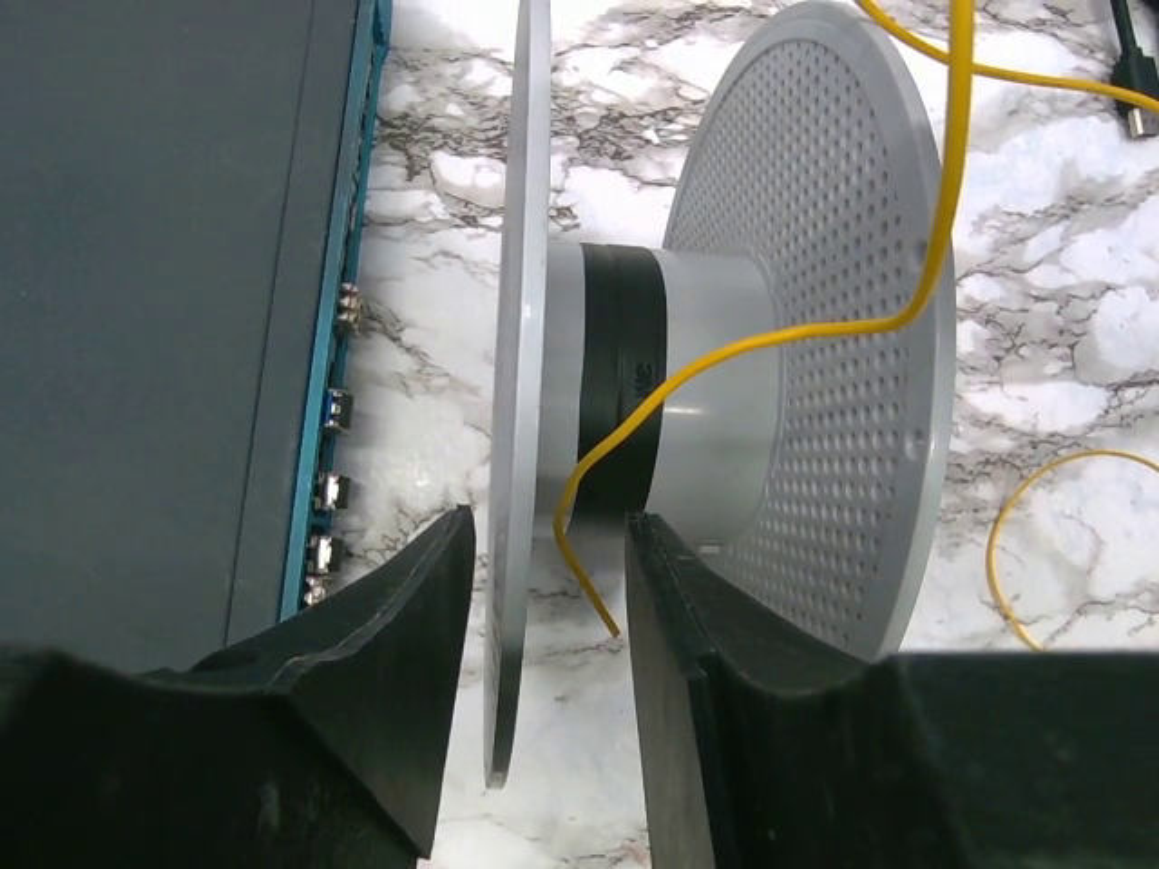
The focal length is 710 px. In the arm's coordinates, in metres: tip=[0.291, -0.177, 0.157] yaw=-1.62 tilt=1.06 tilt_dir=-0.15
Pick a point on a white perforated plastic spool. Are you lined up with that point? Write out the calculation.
White perforated plastic spool: at (810, 171)
Spot straight below the gripper: (508, 550)
Gap right in the picture ≈ 0.053 m
Gap up in the picture ≈ 0.077 m
Picture right, in the arm's axes = (cos(yaw), sin(yaw)) = (cos(-1.62), sin(-1.62)) = (-0.049, -0.999)
Picture up, in the arm's axes = (-sin(yaw), cos(yaw)) = (0.999, -0.049)
Move = gap right × picture right + gap up × picture up = 0.053 × (-0.049, -0.999) + 0.077 × (0.999, -0.049) = (0.074, -0.057) m
New position = tip + move = (0.291, -0.177) + (0.074, -0.057) = (0.365, -0.234) m
Length of the move = √(0.074² + (-0.057)²) = 0.093 m
Lined up (within 0.02 m)? 0.093 ≥ 0.02, so no
